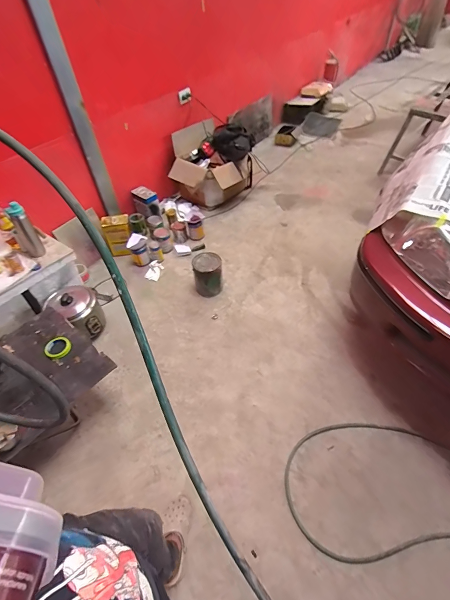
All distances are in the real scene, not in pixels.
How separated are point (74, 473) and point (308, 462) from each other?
3.051 ft

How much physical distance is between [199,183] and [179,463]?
1839 mm

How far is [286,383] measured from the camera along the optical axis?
146.9 cm

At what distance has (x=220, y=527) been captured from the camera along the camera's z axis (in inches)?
16.37

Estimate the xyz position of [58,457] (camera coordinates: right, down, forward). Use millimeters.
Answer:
(-685, 646, 1305)

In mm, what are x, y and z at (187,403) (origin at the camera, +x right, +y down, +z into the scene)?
(-166, 465, 1426)

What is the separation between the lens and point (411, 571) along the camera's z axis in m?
1.038

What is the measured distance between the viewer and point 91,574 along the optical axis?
288 mm

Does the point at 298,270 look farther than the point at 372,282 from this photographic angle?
Yes

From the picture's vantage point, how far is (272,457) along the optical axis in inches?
49.49

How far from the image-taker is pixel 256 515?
1149mm

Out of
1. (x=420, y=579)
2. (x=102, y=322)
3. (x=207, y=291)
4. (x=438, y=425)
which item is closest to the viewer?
(x=420, y=579)

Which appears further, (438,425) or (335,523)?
(438,425)

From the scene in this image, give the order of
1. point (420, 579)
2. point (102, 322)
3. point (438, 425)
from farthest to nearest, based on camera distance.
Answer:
point (102, 322), point (438, 425), point (420, 579)

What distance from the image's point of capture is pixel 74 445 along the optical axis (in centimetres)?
131.5

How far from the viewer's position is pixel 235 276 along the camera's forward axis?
1952mm

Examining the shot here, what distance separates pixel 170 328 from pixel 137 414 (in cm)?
46.8

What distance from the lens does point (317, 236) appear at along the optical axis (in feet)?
7.196

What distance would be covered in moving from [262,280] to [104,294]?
0.916 meters

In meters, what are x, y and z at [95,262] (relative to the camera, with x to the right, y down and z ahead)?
(-0.832, -0.238, 2.041)

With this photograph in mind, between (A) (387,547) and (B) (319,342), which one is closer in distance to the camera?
(A) (387,547)

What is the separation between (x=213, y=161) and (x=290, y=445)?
6.209 feet

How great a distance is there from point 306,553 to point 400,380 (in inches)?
31.28
